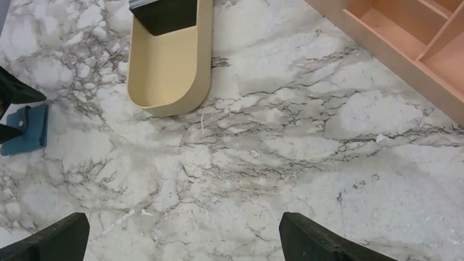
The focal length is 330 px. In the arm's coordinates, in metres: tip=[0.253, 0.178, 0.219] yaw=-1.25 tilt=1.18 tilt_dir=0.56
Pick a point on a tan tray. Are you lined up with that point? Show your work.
Tan tray: pixel (169, 58)
Where the gripper would land if it went straight down: (293, 239)
Gap right in the picture ~ -0.142 m
Gap up in the picture ~ 0.240 m
Picture right, in the arm's axes = (cos(yaw), sin(yaw)) = (cos(-1.25), sin(-1.25)) = (0.315, -0.949)
Picture up, in the arm's axes = (-sin(yaw), cos(yaw)) = (0.949, 0.315)
Move = gap right * picture right + gap up * picture up = -0.142 * (0.315, -0.949) + 0.240 * (0.949, 0.315) = (0.183, 0.210) m
Goal = tip + move = (0.253, 0.178) + (0.183, 0.210) = (0.436, 0.388) m
Distance to move = sqrt(0.183**2 + 0.210**2) = 0.279 m
Lined up (within 0.02 m)? 0.279 >= 0.02, so no
